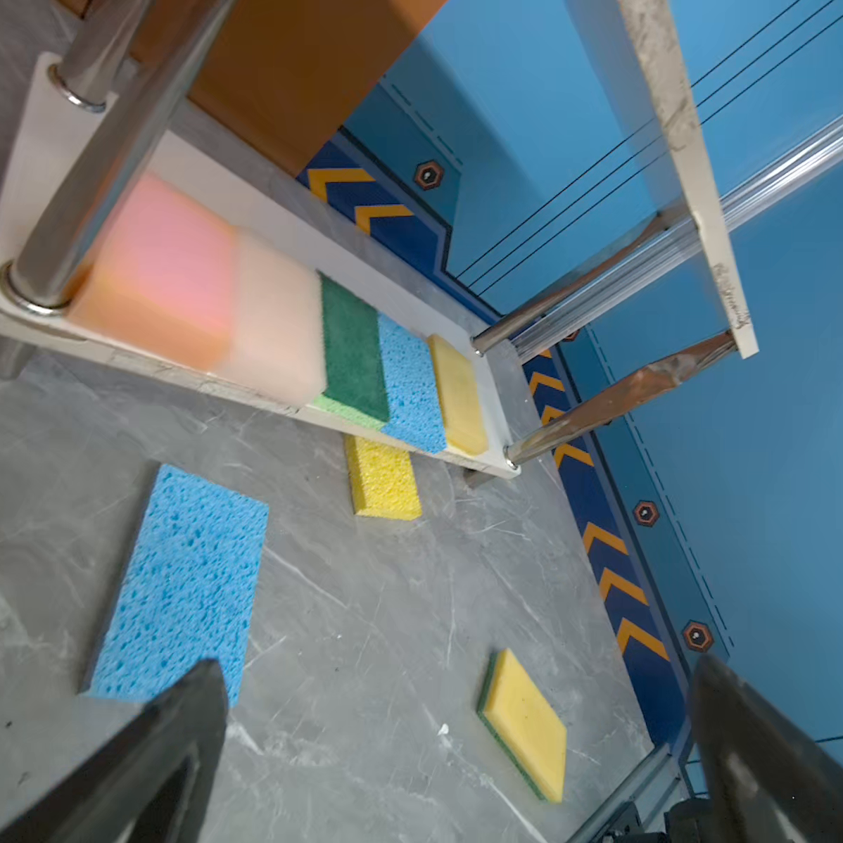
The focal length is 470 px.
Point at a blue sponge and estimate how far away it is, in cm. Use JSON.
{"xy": [184, 605], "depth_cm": 27.3}
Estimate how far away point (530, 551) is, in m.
0.662
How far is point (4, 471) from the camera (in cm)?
24.4
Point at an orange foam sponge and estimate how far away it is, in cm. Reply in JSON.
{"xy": [155, 294], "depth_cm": 24.7}
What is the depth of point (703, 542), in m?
0.794
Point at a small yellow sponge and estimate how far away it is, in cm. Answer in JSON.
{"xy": [385, 494], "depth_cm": 44.7}
